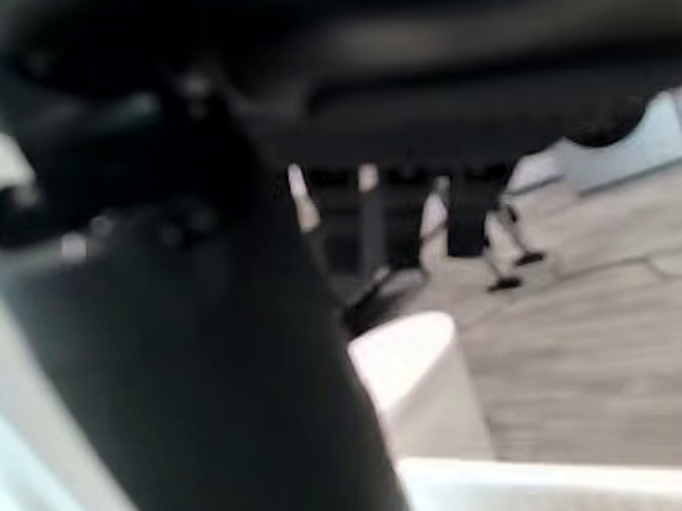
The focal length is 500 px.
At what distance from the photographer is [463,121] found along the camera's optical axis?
74 millimetres

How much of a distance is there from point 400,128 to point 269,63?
0.021 meters

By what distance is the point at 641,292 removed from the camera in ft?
4.264

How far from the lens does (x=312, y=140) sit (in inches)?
3.10

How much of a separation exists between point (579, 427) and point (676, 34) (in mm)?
1138

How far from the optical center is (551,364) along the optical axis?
1.272 meters

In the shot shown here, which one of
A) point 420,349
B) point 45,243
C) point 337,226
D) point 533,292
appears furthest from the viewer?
point 533,292

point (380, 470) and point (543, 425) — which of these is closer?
point (380, 470)

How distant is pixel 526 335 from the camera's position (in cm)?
147.1

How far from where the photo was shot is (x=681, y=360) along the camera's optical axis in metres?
1.002

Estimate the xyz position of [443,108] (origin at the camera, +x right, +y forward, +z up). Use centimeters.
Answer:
(1.5, 7.1, 2.1)

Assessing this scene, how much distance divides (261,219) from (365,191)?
50 millimetres

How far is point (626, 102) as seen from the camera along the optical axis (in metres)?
0.069

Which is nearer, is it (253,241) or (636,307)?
(253,241)

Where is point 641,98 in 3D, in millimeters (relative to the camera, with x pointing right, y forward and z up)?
(43, 68, 23)

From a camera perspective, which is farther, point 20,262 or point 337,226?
point 337,226

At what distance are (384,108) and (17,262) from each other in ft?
0.173

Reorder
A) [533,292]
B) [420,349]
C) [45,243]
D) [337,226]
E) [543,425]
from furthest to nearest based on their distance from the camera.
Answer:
[533,292], [543,425], [420,349], [337,226], [45,243]

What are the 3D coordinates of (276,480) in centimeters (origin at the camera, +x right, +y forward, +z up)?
(-1.0, 7.9, -3.5)

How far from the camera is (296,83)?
68 mm

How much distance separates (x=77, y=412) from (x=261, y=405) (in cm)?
2.7

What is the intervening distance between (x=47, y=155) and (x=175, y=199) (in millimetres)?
18

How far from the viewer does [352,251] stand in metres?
0.119
